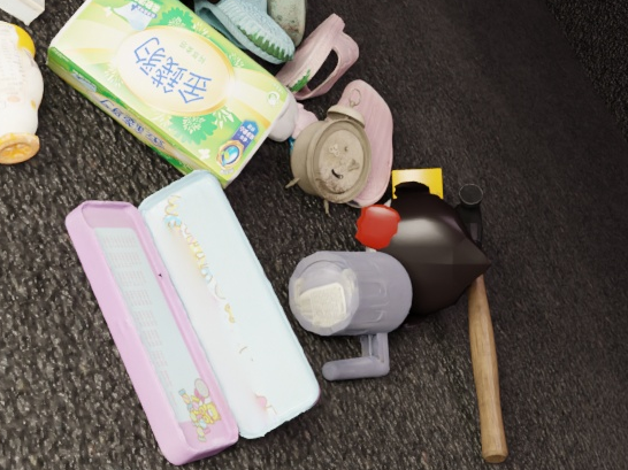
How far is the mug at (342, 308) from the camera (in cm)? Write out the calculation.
Opposite edges: (347, 251), (347, 380)
Real size across the view: about 12.5 cm
Size in pixels = 380 - 251 = 129 px
Focal length: about 1060 px
Distance = focal length * real size / size in pixels = 1060 * 12.5 / 129 = 102.7 cm
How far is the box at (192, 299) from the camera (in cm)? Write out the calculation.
Opposite edges: (151, 194), (255, 438)
Real size across the view: about 20.6 cm
Size in pixels = sqrt((255 - 151)^2 + (438 - 194)^2) = 265 px
Distance = focal length * real size / size in pixels = 1060 * 20.6 / 265 = 82.4 cm
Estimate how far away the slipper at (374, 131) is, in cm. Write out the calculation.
Opposite edges: (351, 81), (380, 200)
Real size across the view: about 15.3 cm
Size in pixels = sqrt((380 - 351)^2 + (200 - 81)^2) = 122 px
Distance = focal length * real size / size in pixels = 1060 * 15.3 / 122 = 132.9 cm
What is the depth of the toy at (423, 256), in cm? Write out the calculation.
Opposite edges: (379, 203), (453, 305)
Real size across the view: about 14.2 cm
Size in pixels = sqrt((453 - 379)^2 + (305 - 203)^2) = 126 px
Distance = focal length * real size / size in pixels = 1060 * 14.2 / 126 = 119.5 cm
